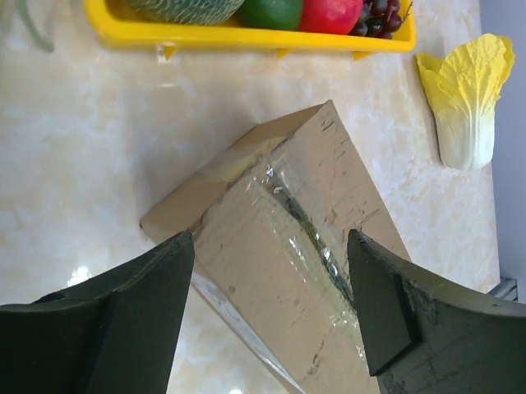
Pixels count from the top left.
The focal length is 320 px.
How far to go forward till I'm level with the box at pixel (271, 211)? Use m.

0.059 m in the pointing direction.

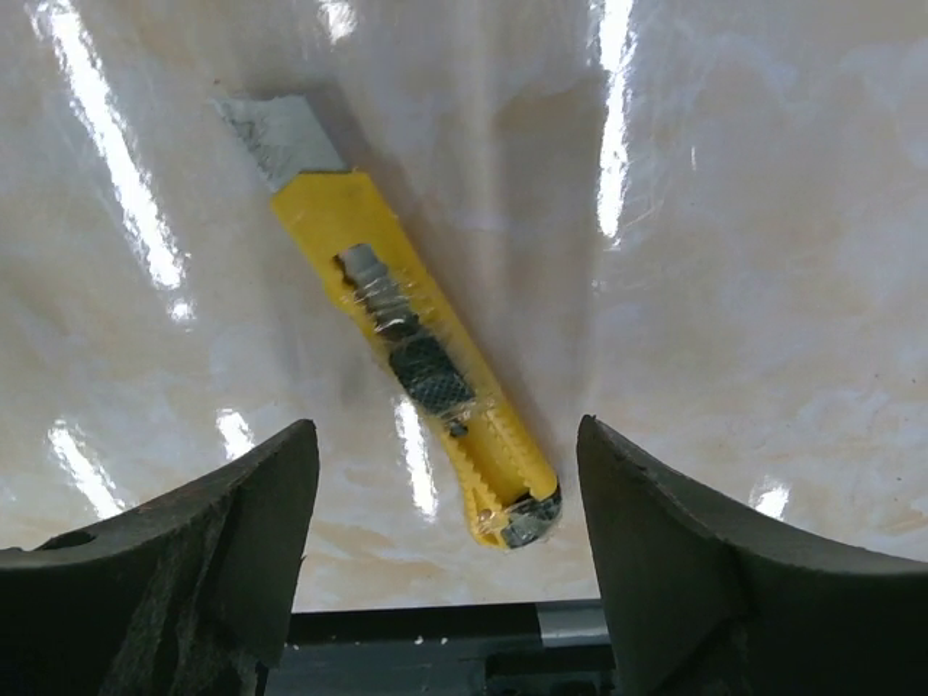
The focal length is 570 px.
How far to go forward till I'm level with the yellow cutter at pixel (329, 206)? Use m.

0.023 m in the pointing direction.

